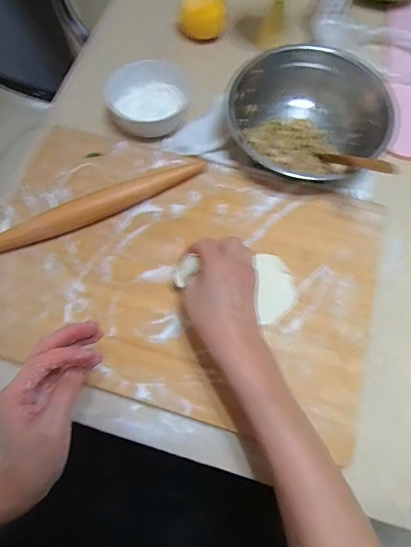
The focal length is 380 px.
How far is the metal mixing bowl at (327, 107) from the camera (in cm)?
48.8
